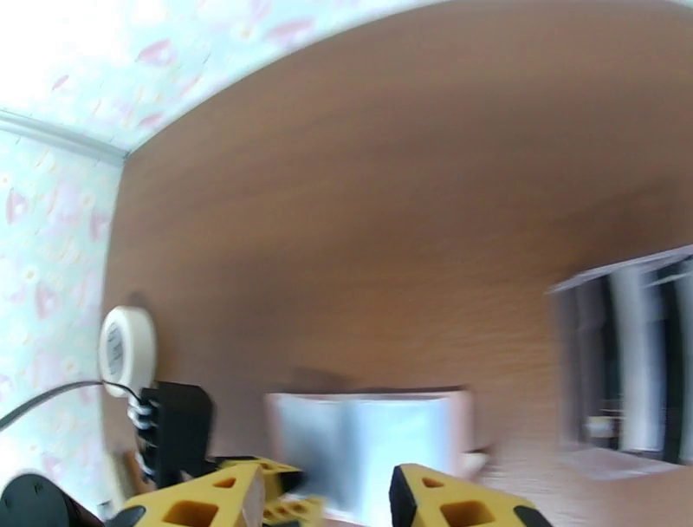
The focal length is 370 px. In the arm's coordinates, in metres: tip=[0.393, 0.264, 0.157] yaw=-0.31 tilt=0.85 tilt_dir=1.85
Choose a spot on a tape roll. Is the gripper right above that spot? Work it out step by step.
Tape roll: at (128, 337)
Spot straight below the gripper: (470, 403)
Gap right in the picture ≈ -0.375 m
Gap up in the picture ≈ 0.049 m
Picture right, in the arm's axes = (cos(yaw), sin(yaw)) = (cos(-0.31), sin(-0.31)) = (0.952, -0.305)
Picture up, in the arm's axes = (-sin(yaw), cos(yaw)) = (0.305, 0.952)
Move = gap right × picture right + gap up × picture up = -0.375 × (0.952, -0.305) + 0.049 × (0.305, 0.952) = (-0.342, 0.161) m
Goal = tip + move = (0.393, 0.264) + (-0.342, 0.161) = (0.051, 0.425) m
Length of the move = √((-0.342)² + 0.161²) = 0.378 m
Lined up (within 0.02 m)? 0.378 ≥ 0.02, so no
